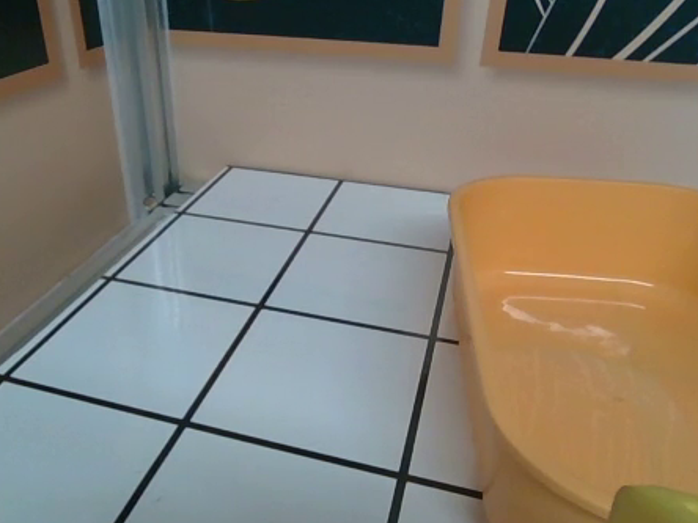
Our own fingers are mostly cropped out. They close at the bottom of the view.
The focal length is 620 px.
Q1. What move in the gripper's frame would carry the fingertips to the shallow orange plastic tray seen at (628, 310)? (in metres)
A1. right: 0.188, then down: 0.094, then forward: 0.241

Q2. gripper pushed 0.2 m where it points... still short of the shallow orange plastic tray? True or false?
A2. True.

